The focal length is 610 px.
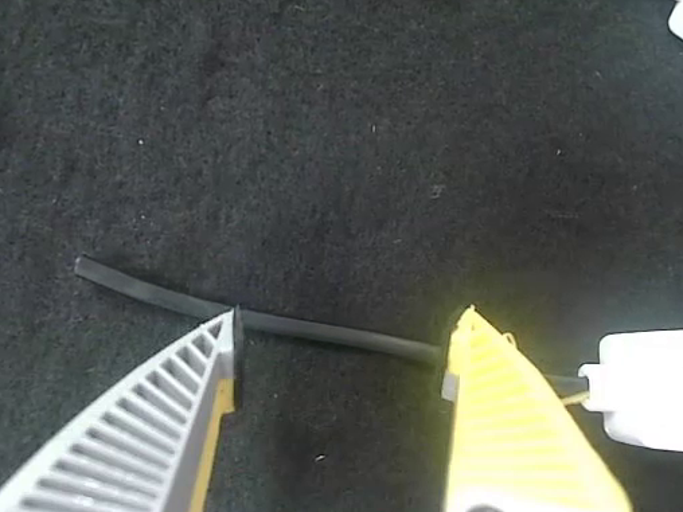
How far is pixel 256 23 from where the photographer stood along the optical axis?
170mm

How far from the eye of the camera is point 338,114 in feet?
0.554

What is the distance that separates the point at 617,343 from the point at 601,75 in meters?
0.078

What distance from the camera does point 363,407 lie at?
6.14 inches

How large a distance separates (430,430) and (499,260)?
0.049 meters

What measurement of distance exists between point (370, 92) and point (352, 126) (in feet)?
0.039

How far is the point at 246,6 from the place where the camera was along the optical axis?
17.1 centimetres

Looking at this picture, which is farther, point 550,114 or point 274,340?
point 550,114

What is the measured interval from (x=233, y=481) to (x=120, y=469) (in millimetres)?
74

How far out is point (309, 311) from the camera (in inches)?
6.23

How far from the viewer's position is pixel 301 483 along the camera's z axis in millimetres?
151

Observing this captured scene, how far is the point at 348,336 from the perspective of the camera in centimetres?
15.8

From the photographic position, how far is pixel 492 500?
8.1 centimetres

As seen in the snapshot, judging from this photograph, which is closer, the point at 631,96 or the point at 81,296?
the point at 81,296

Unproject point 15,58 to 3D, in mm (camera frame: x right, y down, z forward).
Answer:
(-87, -53, 158)

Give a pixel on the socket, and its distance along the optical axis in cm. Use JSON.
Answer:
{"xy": [671, 387], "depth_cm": 15.2}

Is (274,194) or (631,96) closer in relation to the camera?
(274,194)

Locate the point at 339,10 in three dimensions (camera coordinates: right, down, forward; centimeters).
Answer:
(-0.1, -7.1, 17.5)
